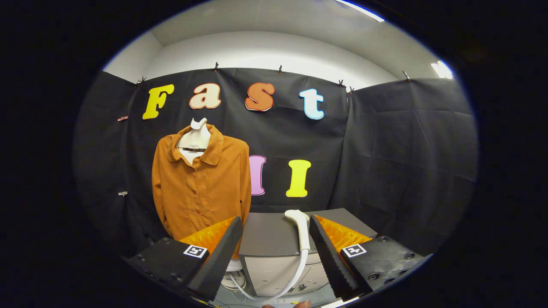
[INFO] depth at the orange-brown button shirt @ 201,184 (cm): 45.5
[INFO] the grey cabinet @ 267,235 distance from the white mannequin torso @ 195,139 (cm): 49.7
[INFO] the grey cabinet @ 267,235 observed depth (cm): 44.9
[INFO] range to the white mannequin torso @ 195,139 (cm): 46.4
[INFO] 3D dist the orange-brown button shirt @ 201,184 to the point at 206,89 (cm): 77.6
